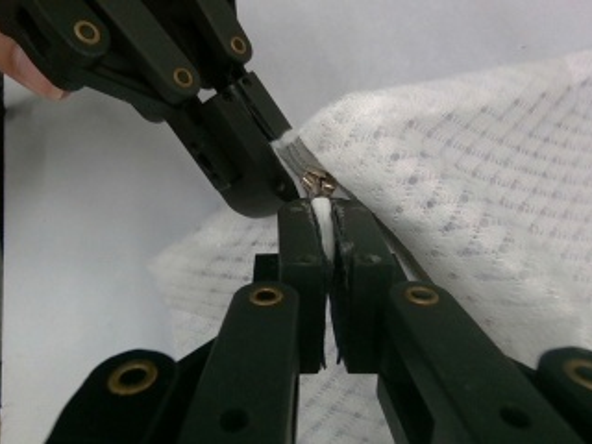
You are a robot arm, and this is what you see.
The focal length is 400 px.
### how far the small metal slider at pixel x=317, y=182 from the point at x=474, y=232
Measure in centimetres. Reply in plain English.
The small metal slider at pixel x=317, y=182 and the point at x=474, y=232 are 4.3 centimetres apart.

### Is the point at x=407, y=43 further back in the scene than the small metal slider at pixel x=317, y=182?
yes

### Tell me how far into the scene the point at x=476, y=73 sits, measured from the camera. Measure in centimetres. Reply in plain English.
From the lens, the point at x=476, y=73 is about 16.9 centimetres away.

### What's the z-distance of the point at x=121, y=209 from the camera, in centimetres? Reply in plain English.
In camera coordinates, the point at x=121, y=209 has a depth of 18.7 centimetres.

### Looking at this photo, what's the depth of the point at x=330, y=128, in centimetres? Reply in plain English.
The point at x=330, y=128 lies at roughly 9.3 centimetres from the camera.

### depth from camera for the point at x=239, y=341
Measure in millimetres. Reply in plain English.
Along the camera's viewing axis, the point at x=239, y=341 is 59 millimetres out.

